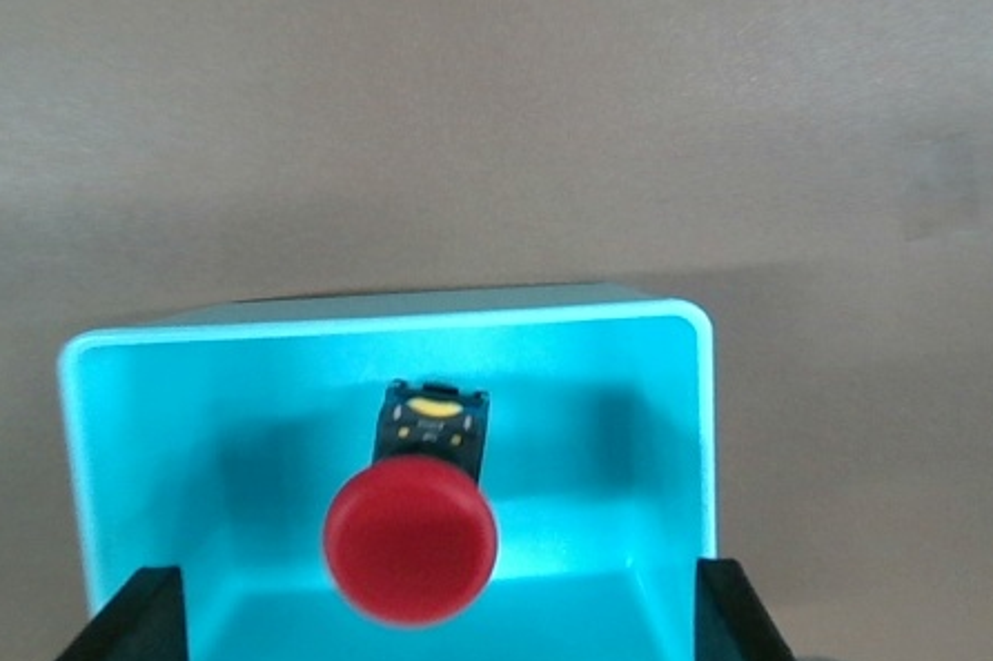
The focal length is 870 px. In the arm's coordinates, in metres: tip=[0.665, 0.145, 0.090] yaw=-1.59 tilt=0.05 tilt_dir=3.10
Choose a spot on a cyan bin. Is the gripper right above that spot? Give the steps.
Cyan bin: pixel (384, 321)
Where the gripper would land: (450, 539)
Error right in the picture: about -0.013 m
Error up in the picture: about 0.045 m
Picture right, in the arm's axes = (cos(yaw), sin(yaw)) = (cos(-1.59), sin(-1.59)) = (-0.019, -1.000)
Picture up, in the arm's axes = (-sin(yaw), cos(yaw)) = (1.000, -0.019)
Move = error right * picture right + error up * picture up = -0.013 * (-0.019, -1.000) + 0.045 * (1.000, -0.019) = (0.045, 0.012) m
Target = tip + move = (0.665, 0.145) + (0.045, 0.012) = (0.710, 0.157) m
Distance to move = sqrt(0.045^2 + 0.012^2) = 0.047 m
Lined up (within 0.02 m)? 0.047 >= 0.02, so no
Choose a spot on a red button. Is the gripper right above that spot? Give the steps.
Red button: pixel (413, 541)
Where the gripper would land: (450, 539)
Error right in the picture: about -0.007 m
Error up in the picture: about -0.001 m
Picture right, in the arm's axes = (cos(yaw), sin(yaw)) = (cos(-1.59), sin(-1.59)) = (-0.019, -1.000)
Picture up, in the arm's axes = (-sin(yaw), cos(yaw)) = (1.000, -0.019)
Move = error right * picture right + error up * picture up = -0.007 * (-0.019, -1.000) + (-0.001) * (1.000, -0.019) = (-0.001, 0.007) m
Target = tip + move = (0.665, 0.145) + (-0.001, 0.007) = (0.664, 0.152) m
Distance to move = sqrt((-0.001)^2 + 0.007^2) = 0.007 m
Lined up (within 0.02 m)? 0.007 < 0.02, so yes
